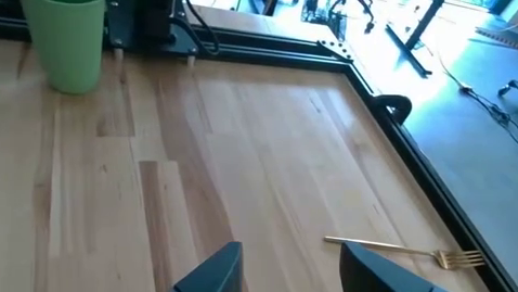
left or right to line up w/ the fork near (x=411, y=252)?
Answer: Right, I think.
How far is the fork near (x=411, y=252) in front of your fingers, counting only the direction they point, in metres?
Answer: Approximately 0.302 m.
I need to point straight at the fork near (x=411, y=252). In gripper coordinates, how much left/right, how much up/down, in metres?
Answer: Move 0.179 m right and 0.171 m down.
